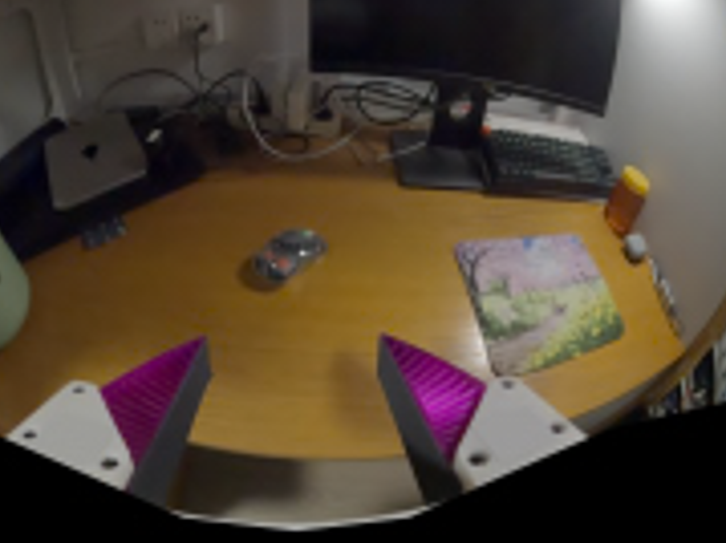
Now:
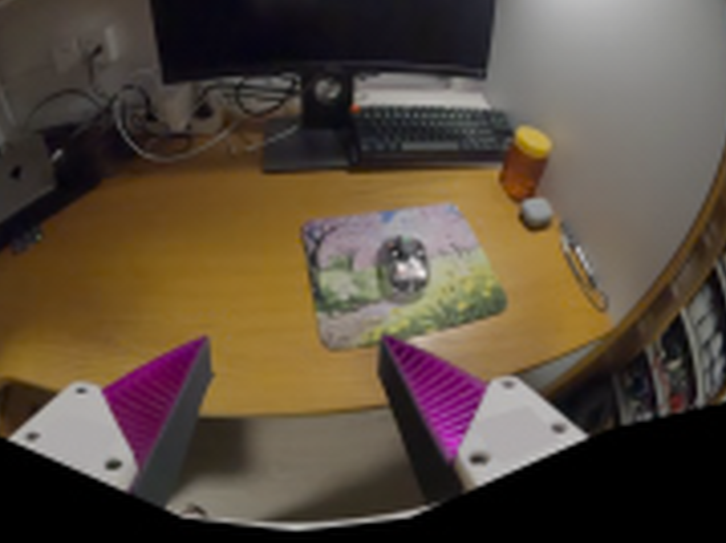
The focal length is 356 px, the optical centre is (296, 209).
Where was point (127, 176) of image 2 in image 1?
[237, 172]
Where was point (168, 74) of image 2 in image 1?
[316, 61]
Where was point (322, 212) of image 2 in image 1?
[470, 234]
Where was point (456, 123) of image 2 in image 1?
[570, 156]
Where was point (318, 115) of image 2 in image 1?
[449, 132]
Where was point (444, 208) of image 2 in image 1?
[569, 238]
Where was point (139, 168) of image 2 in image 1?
[253, 165]
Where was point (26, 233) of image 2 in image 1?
[103, 223]
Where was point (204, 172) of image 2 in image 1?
[332, 177]
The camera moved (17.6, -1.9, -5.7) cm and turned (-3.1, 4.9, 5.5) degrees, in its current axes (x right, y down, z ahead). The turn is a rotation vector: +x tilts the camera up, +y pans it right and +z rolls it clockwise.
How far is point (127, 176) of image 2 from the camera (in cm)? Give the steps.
Same point in image 1: (237, 172)
Lens distortion: too large to triangulate
Estimated depth ≈ 65.2 cm
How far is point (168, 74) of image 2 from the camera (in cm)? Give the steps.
Same point in image 1: (316, 61)
Lens distortion: too large to triangulate
Estimated depth ≈ 52.3 cm
